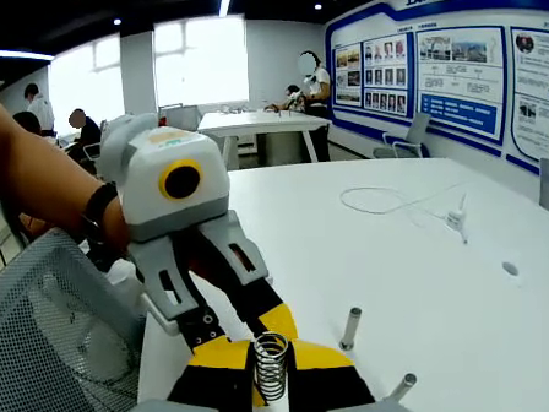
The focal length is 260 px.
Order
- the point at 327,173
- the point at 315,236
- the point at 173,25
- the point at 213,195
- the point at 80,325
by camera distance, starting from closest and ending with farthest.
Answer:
the point at 213,195 < the point at 80,325 < the point at 315,236 < the point at 327,173 < the point at 173,25

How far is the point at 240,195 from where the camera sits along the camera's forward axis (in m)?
0.647

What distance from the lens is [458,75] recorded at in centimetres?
177.7

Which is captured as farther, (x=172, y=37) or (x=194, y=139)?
(x=172, y=37)

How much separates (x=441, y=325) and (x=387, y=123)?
3.353 metres

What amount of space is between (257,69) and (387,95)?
2.390 meters

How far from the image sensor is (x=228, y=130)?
2132 mm

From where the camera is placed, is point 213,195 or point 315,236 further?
point 315,236

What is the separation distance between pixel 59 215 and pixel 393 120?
3456 mm

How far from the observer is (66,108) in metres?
3.521

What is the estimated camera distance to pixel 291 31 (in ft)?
13.242

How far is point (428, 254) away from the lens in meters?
0.390

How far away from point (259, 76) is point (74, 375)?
4.813 meters

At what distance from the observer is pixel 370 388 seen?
195 mm

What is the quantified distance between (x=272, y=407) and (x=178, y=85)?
4812 millimetres

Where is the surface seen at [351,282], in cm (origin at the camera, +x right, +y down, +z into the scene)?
(10.9, 10.7, 34.4)

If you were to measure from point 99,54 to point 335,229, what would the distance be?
5.324m

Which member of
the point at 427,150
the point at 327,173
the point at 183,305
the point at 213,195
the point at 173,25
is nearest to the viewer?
the point at 183,305

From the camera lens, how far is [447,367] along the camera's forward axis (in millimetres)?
195

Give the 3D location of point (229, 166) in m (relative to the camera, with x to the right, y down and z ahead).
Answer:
(-0.399, -0.359, 2.281)

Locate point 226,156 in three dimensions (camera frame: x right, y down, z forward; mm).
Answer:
(-405, -419, 2125)

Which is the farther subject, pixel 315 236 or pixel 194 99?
pixel 194 99

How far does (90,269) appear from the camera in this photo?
23.7 cm
